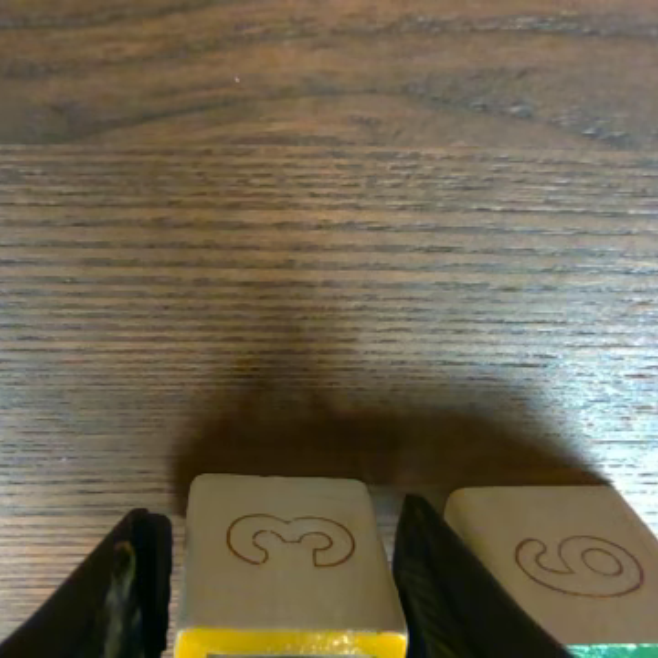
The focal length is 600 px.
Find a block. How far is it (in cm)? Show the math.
Position in the image: (289, 594)
Edges: (185, 566), (386, 566)
Apparent size = 386 - 185 = 201 px
True size ≈ 2.8 cm
Depth = focal length * true size / apparent size = 600 * 2.8 / 201 = 8.4 cm
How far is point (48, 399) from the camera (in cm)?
9.3
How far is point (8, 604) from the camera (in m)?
0.111
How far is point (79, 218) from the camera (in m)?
0.081
